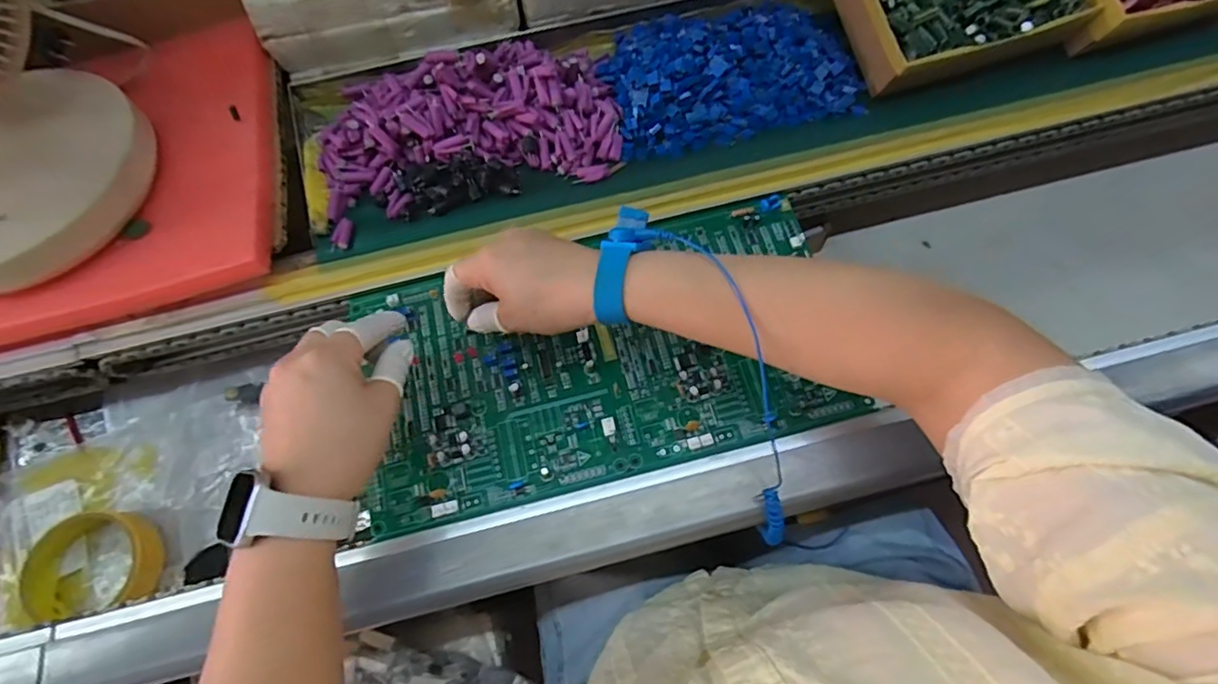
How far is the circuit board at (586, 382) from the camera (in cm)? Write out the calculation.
Opposite edges: (370, 534), (876, 401)
Real size ≈ 38.8 cm
Size in the image = sqrt((876 - 370)^2 + (534 - 401)^2) = 523 px
Focal length ≈ 590 px
Depth = focal length * real size / size in the image = 590 * 38.8 / 523 = 43.8 cm
